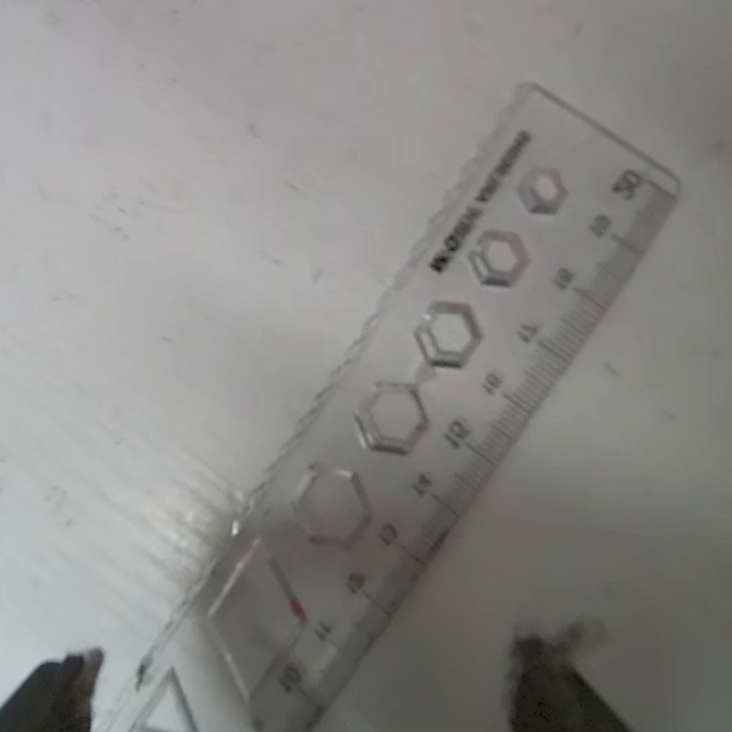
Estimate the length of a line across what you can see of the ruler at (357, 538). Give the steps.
Real size ≈ 3.0 cm
Endpoints: (266, 478), (417, 578)
Size in pixels = √((417 - 266)² + (578 - 478)²) = 181 px
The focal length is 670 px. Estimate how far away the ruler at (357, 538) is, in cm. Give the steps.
Depth = focal length · real size / size in pixels = 670 · 3.0 / 181 = 11.1 cm
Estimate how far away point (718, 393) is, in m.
0.106
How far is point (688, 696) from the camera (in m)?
0.105
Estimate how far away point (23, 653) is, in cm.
12.8
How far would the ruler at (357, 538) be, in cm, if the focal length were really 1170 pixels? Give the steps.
Depth = focal length · real size / size in pixels = 1170 · 3.0 / 181 = 19.4 cm
